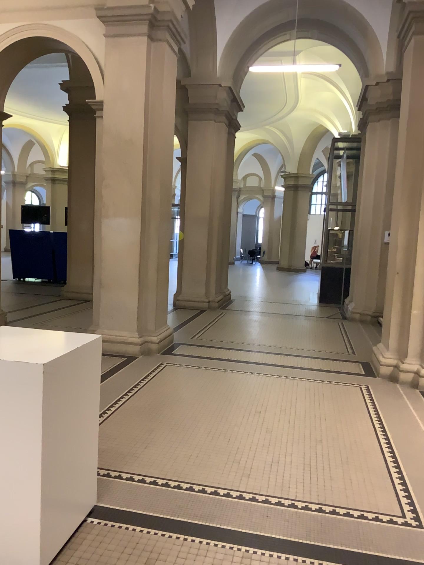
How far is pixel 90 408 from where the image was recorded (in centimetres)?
250

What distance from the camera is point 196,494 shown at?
283cm

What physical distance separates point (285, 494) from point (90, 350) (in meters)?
1.49

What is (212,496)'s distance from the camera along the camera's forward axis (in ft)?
9.25

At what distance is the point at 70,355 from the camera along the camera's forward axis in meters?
2.27

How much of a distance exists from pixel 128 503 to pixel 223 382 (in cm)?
234

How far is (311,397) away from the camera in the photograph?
4.62 meters

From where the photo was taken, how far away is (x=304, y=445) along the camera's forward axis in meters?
3.56

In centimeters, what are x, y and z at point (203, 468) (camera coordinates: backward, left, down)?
(-315, 5, 128)

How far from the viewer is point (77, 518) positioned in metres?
2.46

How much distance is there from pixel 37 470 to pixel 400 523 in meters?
1.99

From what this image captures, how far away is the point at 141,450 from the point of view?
335 centimetres

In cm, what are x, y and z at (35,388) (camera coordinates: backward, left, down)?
(-201, 75, 48)

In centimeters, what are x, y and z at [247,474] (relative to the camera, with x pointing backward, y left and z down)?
(-309, -24, 130)

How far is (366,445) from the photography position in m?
3.62

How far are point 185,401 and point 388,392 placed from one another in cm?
211
